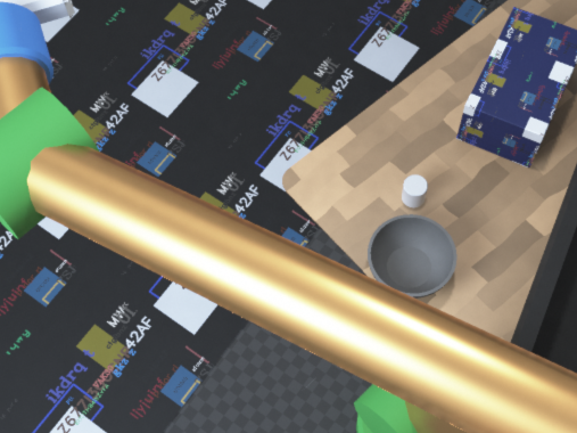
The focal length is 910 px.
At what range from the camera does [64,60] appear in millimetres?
1882

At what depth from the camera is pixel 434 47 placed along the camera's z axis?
1866mm

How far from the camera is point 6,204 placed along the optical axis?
22.64 inches

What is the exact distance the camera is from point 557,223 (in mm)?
831

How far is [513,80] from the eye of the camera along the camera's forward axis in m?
0.865

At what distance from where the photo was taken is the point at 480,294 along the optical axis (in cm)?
84.0

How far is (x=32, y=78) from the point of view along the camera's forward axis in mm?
619

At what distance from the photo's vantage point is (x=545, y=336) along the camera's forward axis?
0.818 meters

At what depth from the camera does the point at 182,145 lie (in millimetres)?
1786
